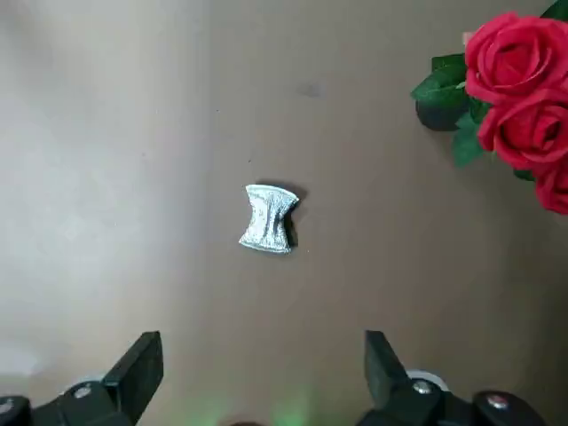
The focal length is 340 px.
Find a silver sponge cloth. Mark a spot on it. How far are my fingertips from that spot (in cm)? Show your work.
Where the fingertips would meet: at (266, 334), depth ≈ 15.6 cm
Silver sponge cloth: at (266, 218), depth ≈ 61.4 cm
Forward = object depth − fingertip depth = 61.4 − 15.6 = 45.8 cm
Right of the fingertips ≈ -2.4 cm
Down from the fingertips ≈ -4.7 cm
Distance = √(forward² + right² + down²) = √(45.8² + (-2.4)² + (-4.7)²) = 46.1 cm
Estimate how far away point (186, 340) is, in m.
0.684
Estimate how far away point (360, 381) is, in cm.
68.9
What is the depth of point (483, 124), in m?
0.260
